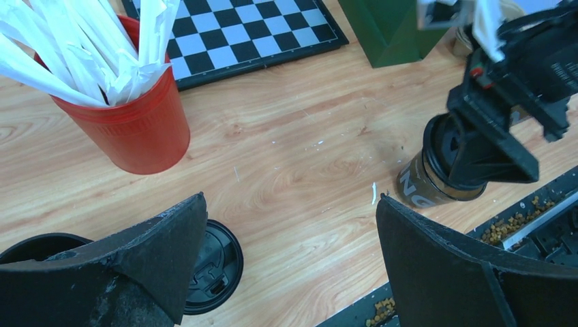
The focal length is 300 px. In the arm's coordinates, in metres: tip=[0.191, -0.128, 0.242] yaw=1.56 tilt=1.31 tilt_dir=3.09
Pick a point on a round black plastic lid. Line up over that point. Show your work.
Round black plastic lid: at (217, 272)
Going straight down, the gripper lands at: (260, 257)
Gap right in the image ≈ -0.046 m
Gap up in the image ≈ -0.023 m
Image right, in the arm's axes = (cos(yaw), sin(yaw)) = (cos(1.56), sin(1.56)) = (0.011, 1.000)
Image up, in the arm's axes = (-sin(yaw), cos(yaw)) = (-1.000, 0.011)
Move = gap right * image right + gap up * image up = -0.046 * (0.011, 1.000) + (-0.023) * (-1.000, 0.011) = (0.022, -0.046) m
New position = tip + move = (0.191, -0.128) + (0.022, -0.046) = (0.213, -0.174) m
Distance to move = sqrt(0.022^2 + (-0.046)^2) = 0.051 m
Lined up to begin with (within 0.02 m)? 0.051 >= 0.02, so no
